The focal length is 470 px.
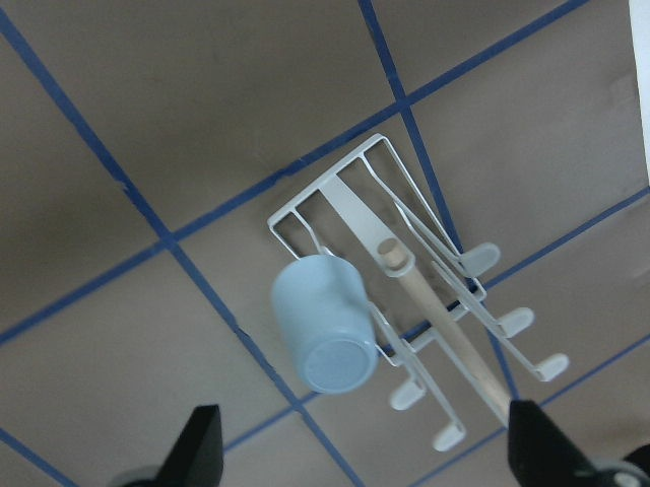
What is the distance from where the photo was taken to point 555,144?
0.475 m

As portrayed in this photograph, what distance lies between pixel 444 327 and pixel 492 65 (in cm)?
25.5

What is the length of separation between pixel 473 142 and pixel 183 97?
0.265m

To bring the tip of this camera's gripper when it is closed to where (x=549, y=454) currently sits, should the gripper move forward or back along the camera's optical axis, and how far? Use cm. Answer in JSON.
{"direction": "back", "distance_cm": 4.2}

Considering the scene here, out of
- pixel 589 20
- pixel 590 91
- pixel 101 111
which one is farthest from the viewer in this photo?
pixel 590 91

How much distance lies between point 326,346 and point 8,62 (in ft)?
0.964

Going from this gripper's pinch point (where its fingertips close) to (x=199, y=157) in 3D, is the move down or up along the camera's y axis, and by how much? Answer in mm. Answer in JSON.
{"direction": "up", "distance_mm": 128}

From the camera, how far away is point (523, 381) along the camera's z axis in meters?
0.614

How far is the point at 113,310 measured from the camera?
42.1cm

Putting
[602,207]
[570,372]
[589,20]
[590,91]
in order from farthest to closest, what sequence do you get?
1. [570,372]
2. [602,207]
3. [590,91]
4. [589,20]

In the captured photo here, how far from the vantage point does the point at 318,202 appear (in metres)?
0.430

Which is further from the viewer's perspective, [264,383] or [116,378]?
[264,383]

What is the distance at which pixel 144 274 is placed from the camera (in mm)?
415

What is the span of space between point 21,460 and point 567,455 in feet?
1.723

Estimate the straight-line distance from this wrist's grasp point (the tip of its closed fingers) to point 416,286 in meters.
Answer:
0.131

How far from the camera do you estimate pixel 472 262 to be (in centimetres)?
30.9

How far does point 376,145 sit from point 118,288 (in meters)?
0.261

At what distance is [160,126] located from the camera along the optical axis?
0.369m

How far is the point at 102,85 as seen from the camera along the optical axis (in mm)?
346

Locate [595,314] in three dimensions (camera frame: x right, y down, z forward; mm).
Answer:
(338, 94, 597)

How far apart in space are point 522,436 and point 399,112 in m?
0.330

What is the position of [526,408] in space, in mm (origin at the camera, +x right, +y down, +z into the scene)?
(57, 49, 137)

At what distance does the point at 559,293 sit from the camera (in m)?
0.564

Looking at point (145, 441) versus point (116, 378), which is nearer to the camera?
point (116, 378)

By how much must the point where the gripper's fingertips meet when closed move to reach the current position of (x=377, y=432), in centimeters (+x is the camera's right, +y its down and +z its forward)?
(4.7, 17.7, 41.9)

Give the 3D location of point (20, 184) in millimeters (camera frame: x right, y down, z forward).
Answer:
(-237, -43, 358)

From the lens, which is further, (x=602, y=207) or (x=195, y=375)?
(x=602, y=207)
